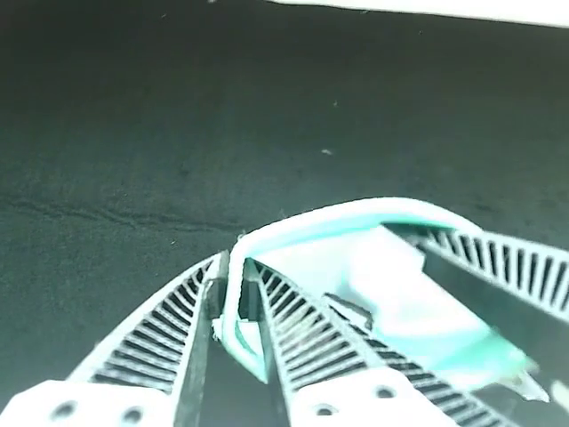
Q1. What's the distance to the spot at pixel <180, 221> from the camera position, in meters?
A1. 0.355 meters

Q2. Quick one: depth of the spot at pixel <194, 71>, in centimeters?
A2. 42.6 centimeters

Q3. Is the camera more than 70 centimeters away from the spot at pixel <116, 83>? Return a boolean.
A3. false

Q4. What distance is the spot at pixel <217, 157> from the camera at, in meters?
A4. 0.374 meters

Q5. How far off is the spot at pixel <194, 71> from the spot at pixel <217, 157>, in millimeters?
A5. 115 millimeters

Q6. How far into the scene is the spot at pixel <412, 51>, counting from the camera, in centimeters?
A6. 36.2 centimeters

